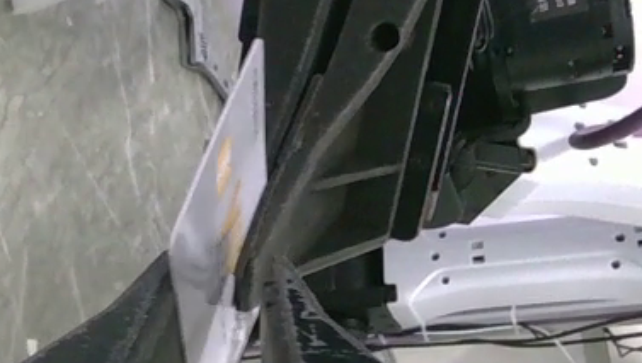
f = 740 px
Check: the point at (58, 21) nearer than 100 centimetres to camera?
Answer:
Yes.
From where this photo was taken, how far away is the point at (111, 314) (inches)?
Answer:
~4.1 inches.
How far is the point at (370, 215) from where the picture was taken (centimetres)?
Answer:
~22.3 centimetres.
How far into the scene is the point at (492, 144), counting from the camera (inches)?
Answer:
~13.7 inches.
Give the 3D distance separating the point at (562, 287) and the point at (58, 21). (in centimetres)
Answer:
~37.9 centimetres.
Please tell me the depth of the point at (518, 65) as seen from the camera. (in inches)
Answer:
~11.4 inches.
